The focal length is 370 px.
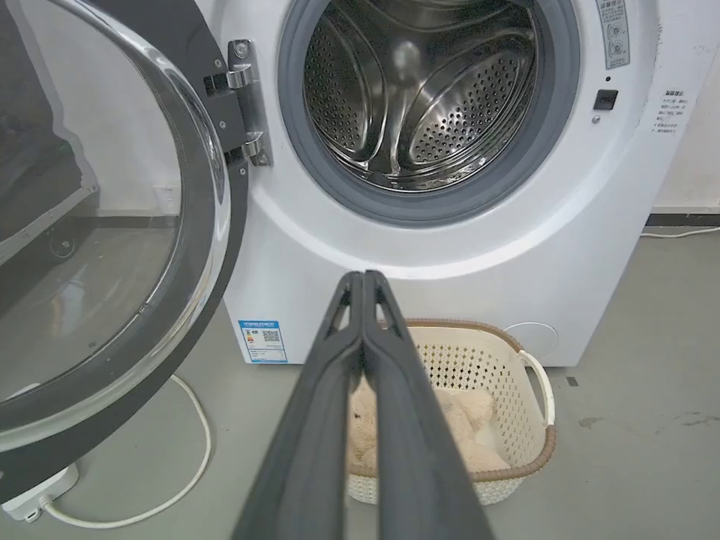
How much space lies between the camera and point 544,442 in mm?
415

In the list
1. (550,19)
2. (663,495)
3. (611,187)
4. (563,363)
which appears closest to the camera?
(550,19)

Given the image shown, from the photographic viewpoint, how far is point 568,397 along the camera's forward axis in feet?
2.085

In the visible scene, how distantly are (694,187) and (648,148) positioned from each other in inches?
33.20

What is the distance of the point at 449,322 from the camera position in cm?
58.3

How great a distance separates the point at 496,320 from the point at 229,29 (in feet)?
1.753

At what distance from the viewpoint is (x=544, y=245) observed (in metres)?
0.494

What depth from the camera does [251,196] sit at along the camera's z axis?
484mm

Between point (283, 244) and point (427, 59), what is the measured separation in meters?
0.488

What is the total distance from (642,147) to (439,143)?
1.439ft

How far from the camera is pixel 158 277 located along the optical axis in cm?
36.3

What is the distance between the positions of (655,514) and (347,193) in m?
0.616

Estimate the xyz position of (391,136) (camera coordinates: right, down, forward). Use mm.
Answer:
(70, -293, 800)

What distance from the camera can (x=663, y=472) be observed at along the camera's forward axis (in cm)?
52.3

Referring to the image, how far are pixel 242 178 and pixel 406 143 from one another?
1.594ft

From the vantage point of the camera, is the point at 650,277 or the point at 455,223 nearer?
the point at 455,223

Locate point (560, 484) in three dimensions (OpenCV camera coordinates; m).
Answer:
(0.293, 0.316, 0.523)

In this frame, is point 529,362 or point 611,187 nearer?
point 611,187

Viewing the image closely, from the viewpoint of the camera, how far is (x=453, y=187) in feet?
1.629

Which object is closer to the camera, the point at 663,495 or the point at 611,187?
the point at 611,187

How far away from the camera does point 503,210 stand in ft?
1.605

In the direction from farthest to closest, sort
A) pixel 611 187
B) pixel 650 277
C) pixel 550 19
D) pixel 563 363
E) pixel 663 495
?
pixel 650 277 > pixel 563 363 > pixel 663 495 > pixel 611 187 > pixel 550 19

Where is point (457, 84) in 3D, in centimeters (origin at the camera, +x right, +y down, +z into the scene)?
(19.9, -38.0, 73.0)
